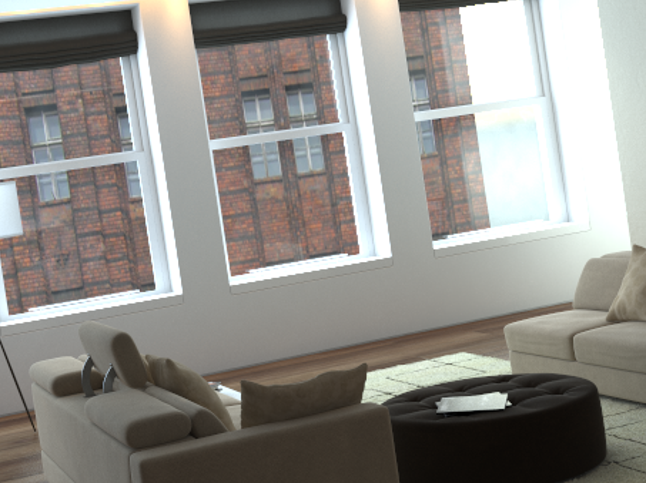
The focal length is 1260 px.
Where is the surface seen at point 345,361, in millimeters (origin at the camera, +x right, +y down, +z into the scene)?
(174, 923, 9822)

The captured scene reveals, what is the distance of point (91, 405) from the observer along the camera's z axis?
5.34 m

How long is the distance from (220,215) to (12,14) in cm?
235

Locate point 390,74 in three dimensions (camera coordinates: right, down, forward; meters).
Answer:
(0.56, -1.41, 10.67)

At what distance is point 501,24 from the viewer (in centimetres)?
1149

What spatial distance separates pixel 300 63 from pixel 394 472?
6326 millimetres

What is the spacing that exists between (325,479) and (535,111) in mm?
7329

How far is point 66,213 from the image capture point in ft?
32.8

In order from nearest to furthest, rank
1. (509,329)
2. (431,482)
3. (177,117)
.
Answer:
(431,482), (509,329), (177,117)

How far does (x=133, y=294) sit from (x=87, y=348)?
13.5 ft

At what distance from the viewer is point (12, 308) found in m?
9.83

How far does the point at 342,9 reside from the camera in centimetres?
1079

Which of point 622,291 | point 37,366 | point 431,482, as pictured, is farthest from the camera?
point 622,291

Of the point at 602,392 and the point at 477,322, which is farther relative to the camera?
the point at 477,322

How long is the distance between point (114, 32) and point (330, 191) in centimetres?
227

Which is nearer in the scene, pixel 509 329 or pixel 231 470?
pixel 231 470

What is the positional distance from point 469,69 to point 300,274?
2.56 metres

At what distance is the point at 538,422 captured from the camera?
18.1 ft

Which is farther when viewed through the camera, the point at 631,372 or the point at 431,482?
the point at 631,372

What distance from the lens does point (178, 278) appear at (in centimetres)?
1002

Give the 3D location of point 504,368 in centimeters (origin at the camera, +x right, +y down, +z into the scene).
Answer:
(120, 84, 848)

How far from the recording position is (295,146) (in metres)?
10.7

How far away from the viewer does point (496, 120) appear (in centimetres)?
1143
